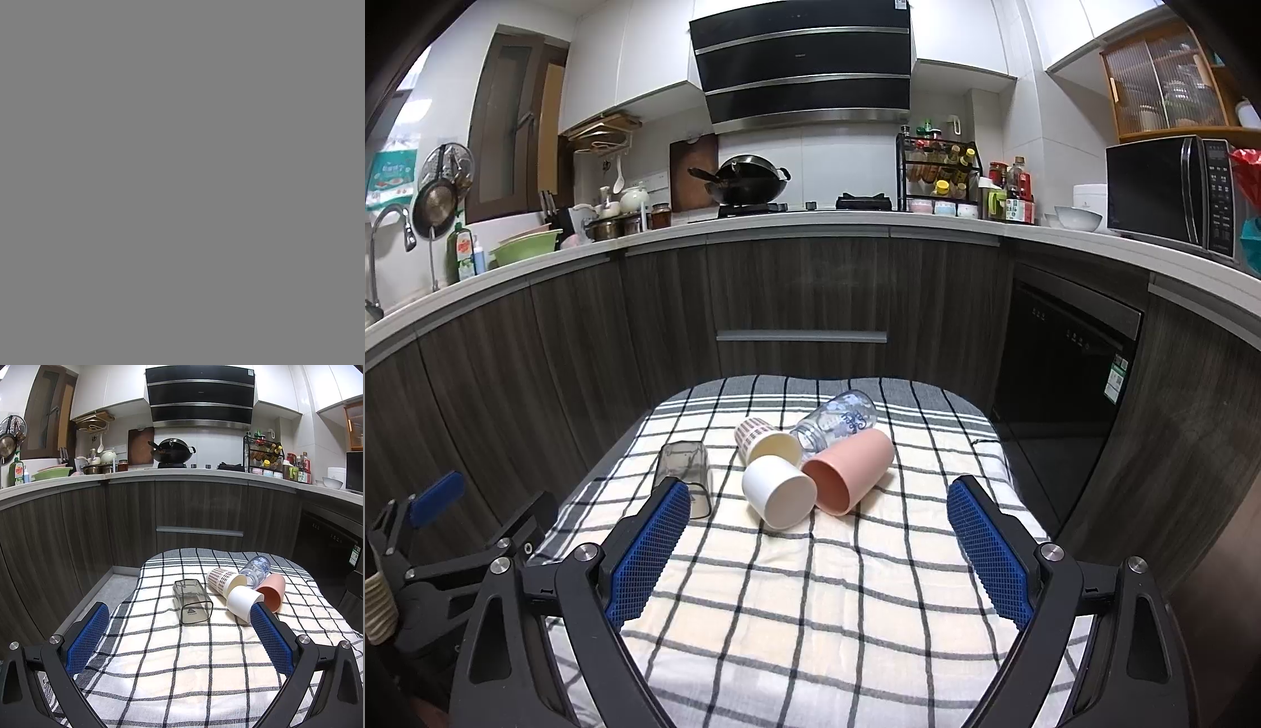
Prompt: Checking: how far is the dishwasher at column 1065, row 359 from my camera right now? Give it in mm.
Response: roughly 642 mm

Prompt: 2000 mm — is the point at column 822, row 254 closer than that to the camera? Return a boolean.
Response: true

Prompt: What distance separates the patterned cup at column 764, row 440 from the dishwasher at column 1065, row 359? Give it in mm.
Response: roughly 684 mm

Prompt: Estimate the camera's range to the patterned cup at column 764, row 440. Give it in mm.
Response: roughly 399 mm

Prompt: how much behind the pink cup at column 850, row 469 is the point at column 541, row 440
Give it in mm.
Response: roughly 412 mm

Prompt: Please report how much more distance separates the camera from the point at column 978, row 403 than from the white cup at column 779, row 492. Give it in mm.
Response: roughly 835 mm

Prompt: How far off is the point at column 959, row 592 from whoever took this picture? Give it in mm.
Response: roughly 267 mm

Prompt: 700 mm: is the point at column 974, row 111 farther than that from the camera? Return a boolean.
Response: true

